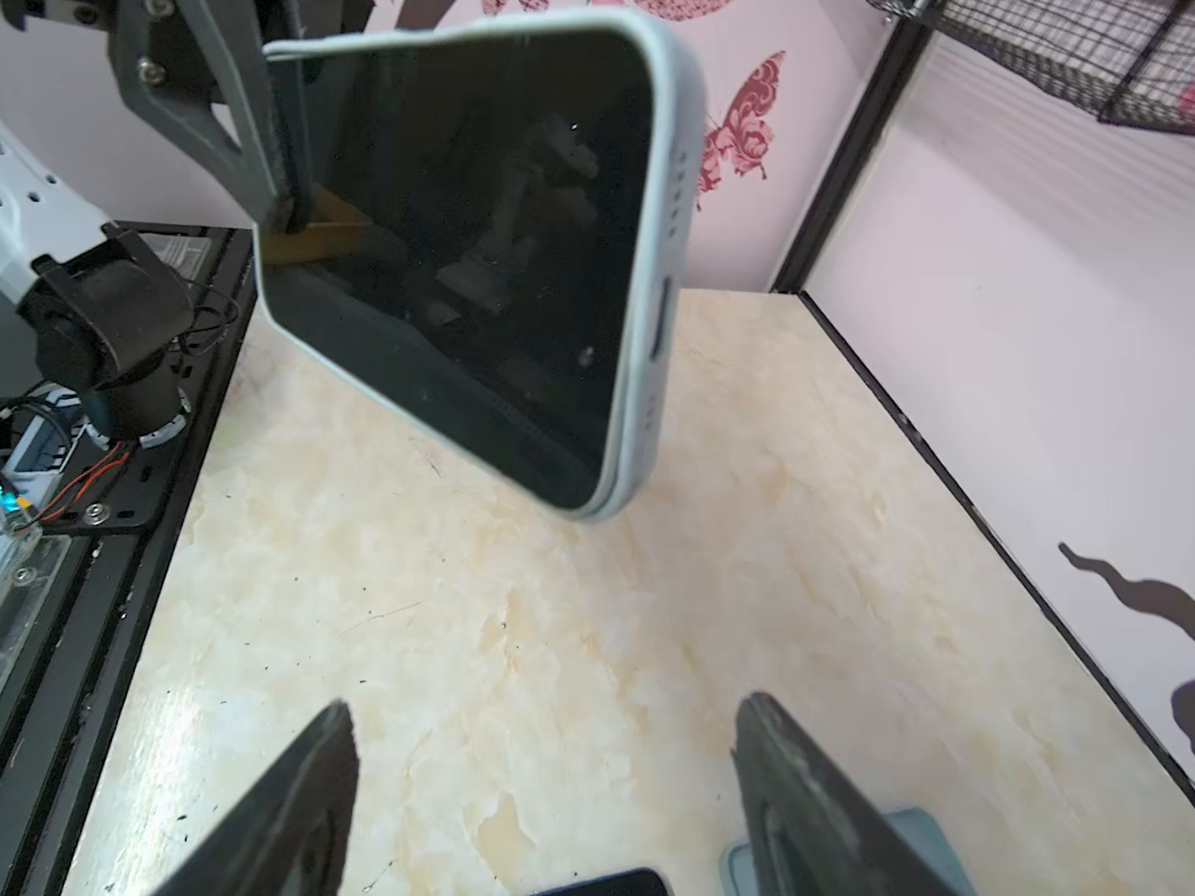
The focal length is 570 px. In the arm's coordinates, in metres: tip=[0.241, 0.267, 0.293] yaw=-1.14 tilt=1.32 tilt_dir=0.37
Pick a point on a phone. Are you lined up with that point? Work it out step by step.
Phone: at (498, 148)
Where the gripper would land if lowered vertically: below the image
Gap right in the image ≈ -0.023 m
Gap up in the image ≈ 0.061 m
Image right, in the arm's axes = (cos(yaw), sin(yaw)) = (cos(-1.14), sin(-1.14)) = (0.418, -0.909)
Image up, in the arm's axes = (-sin(yaw), cos(yaw)) = (0.909, 0.418)
Move = gap right × image right + gap up × image up = -0.023 × (0.418, -0.909) + 0.061 × (0.909, 0.418) = (0.046, 0.046) m
Goal = tip + move = (0.241, 0.267) + (0.046, 0.046) = (0.287, 0.313) m
Distance to move = √(0.046² + 0.046²) = 0.065 m
Lined up (within 0.02 m)? 0.065 ≥ 0.02, so no
